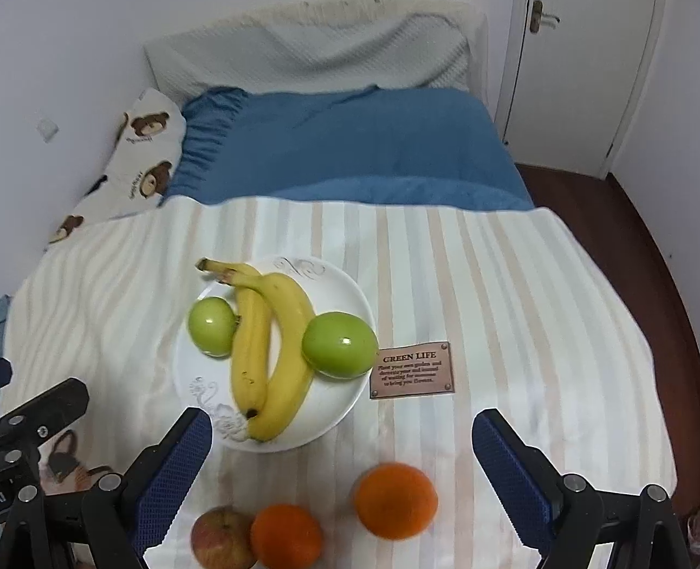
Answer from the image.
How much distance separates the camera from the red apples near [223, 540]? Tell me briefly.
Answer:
The camera is 7.7 inches from the red apples near [223, 540].
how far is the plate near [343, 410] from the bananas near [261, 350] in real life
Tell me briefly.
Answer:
Roughly 3.4 inches.
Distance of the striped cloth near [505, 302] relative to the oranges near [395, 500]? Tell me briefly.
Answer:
They're about 8.2 inches apart.
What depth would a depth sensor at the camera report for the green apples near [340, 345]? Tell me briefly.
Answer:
It's roughly 10.0 inches from the lens.
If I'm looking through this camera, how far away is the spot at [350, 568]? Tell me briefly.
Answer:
Depth: 7.4 inches.
